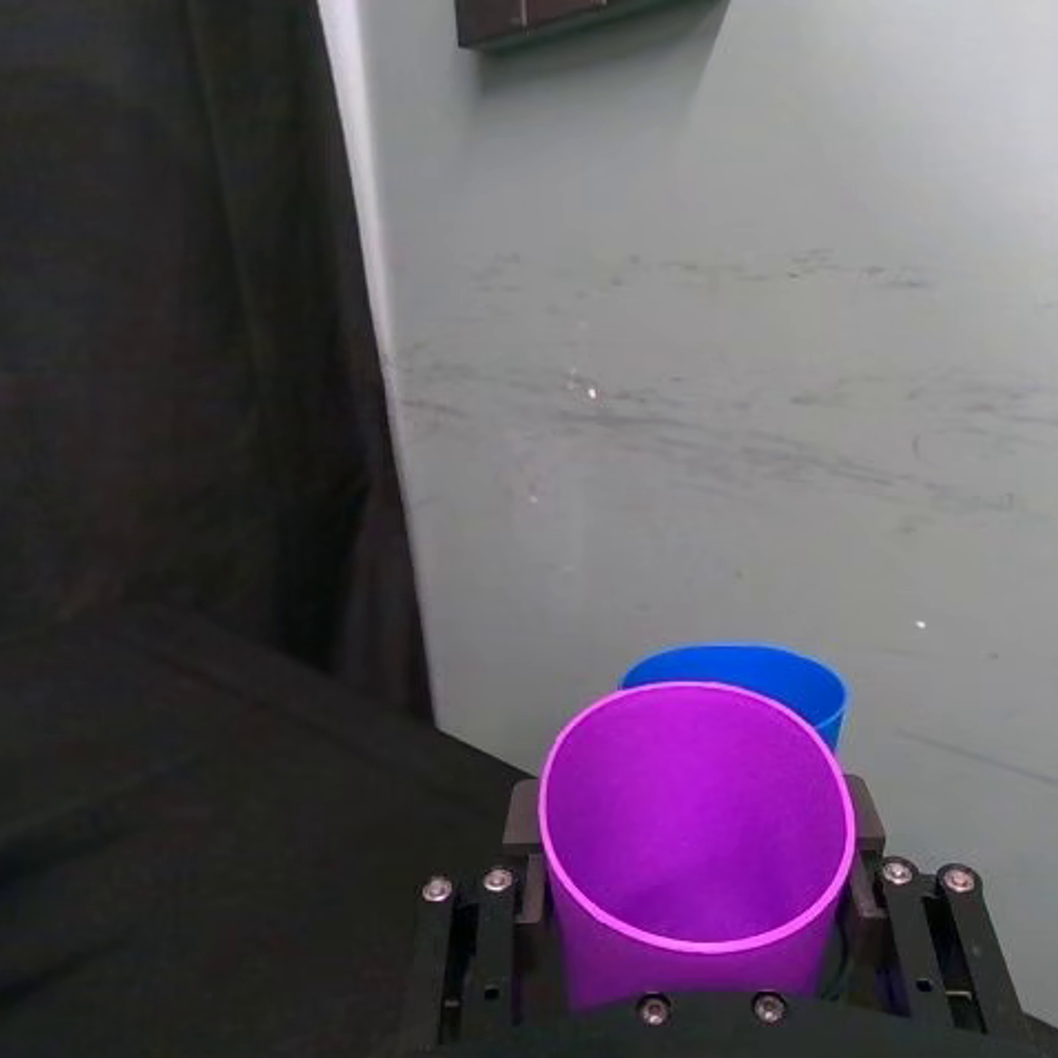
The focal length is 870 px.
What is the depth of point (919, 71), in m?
0.545
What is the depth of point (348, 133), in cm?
91.7
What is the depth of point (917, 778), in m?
0.668
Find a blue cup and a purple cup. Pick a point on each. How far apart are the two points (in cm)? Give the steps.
Blue cup: at (771, 676), depth ≈ 27.4 cm
Purple cup: at (693, 855), depth ≈ 17.3 cm
Difference across the image ≈ 3.8 cm
Depth difference = 27.4 - 17.3 = 10.1 cm
Total distance = sqrt(difference across the image^2 + depth difference^2) = sqrt(3.8^2 + 10.1^2) = 10.8 cm
